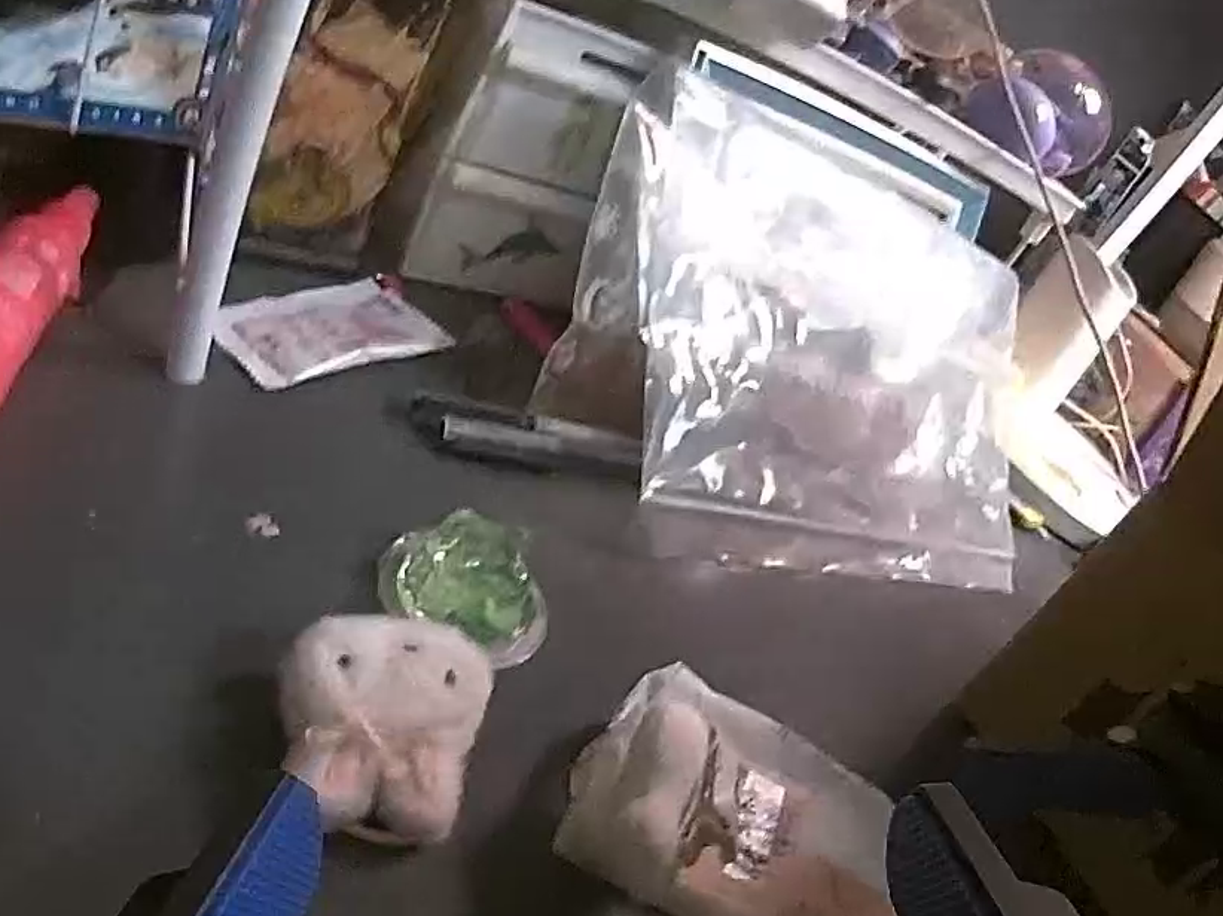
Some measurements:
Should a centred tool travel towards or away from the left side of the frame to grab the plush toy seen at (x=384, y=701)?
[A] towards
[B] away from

[A]

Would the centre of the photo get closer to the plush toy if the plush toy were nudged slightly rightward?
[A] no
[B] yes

[B]

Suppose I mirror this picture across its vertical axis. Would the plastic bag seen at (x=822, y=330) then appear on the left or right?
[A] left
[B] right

[A]

